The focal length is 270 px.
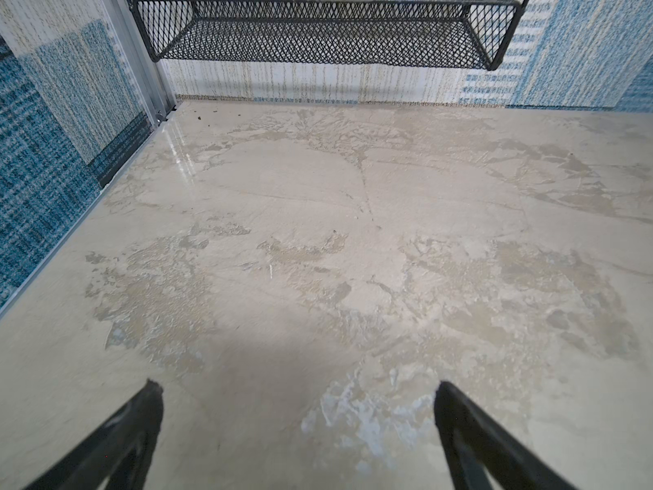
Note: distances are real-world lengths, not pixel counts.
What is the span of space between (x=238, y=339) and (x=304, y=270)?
6.7 cm

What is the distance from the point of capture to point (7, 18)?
0.206 m

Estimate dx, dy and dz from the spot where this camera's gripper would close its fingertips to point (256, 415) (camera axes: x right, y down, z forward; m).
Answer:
(-0.028, 0.041, 0.057)

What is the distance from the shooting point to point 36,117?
238 millimetres

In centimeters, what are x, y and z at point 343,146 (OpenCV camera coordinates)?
(1.8, -10.6, 31.5)

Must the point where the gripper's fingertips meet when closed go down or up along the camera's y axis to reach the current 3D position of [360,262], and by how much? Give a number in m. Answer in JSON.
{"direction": "up", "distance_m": 0.036}

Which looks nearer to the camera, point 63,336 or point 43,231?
point 63,336

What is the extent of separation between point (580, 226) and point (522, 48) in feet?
0.780

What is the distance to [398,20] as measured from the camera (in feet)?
1.048

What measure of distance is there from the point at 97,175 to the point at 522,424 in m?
0.452

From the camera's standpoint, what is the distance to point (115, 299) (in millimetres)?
186

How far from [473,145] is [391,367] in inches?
10.25

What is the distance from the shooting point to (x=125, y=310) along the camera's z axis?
0.182m

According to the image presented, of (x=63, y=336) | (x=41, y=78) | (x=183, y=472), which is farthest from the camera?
(x=41, y=78)

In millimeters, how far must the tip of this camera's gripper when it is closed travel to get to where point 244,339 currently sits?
92

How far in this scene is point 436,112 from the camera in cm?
36.6

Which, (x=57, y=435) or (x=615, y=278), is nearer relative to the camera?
(x=57, y=435)

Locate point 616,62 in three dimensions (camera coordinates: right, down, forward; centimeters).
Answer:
(34.7, -20.6, 36.6)

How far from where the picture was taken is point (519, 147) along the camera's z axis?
0.321 metres

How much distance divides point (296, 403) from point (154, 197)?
0.725 ft

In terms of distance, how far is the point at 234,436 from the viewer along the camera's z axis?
0.145m

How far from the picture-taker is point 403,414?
0.158 meters

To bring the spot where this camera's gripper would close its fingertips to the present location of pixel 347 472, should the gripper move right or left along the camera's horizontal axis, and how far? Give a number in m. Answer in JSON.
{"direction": "right", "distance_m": 0.021}

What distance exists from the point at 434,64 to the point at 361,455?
0.285 meters

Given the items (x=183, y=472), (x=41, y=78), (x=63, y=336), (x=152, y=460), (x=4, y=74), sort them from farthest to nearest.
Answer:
(x=41, y=78), (x=4, y=74), (x=63, y=336), (x=183, y=472), (x=152, y=460)

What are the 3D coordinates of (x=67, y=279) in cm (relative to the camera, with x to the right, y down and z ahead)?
(-20.2, 2.5, 19.3)

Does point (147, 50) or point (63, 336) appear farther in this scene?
point (147, 50)
